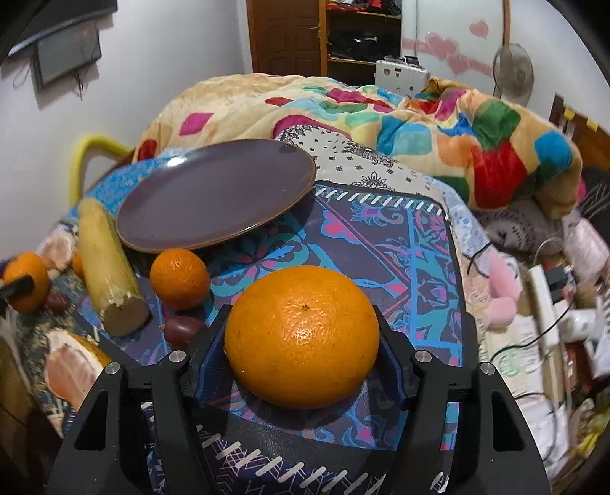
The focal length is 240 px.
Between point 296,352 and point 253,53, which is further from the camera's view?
point 253,53

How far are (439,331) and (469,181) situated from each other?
1.265ft

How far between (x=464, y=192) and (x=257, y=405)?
463mm

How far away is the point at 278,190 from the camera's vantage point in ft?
0.641

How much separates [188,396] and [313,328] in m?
0.047

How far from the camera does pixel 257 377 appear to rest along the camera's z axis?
0.070 metres

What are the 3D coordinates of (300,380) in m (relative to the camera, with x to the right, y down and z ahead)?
(0.001, 0.041, 0.067)

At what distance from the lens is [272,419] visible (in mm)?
89

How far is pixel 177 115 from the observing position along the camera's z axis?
1.805ft

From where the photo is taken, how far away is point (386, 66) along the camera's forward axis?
3.604 ft

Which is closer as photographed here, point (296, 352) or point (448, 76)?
point (296, 352)

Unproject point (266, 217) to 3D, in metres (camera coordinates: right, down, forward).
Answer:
(-0.020, -0.023, 0.149)

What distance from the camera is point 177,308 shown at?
0.118 metres

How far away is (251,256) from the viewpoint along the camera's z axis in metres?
0.158

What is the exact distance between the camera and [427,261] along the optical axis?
0.475ft

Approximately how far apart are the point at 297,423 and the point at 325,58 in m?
2.075

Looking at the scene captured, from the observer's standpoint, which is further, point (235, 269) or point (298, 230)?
point (298, 230)

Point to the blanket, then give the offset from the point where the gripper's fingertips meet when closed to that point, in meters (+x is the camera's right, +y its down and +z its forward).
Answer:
[477,141], offset (0.400, -0.287, 0.241)
